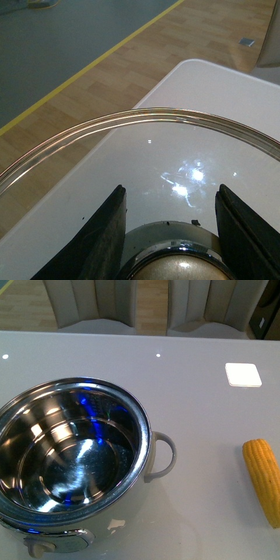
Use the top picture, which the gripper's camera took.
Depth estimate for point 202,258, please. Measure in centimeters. 7.3 centimeters.
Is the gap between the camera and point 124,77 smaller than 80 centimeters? No.
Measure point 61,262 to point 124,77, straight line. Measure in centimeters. 185.3 centimeters.
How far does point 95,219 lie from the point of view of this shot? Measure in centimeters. 7.5 centimeters.
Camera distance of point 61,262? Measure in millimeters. 59 millimeters.
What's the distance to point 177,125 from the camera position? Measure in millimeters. 175 millimeters.
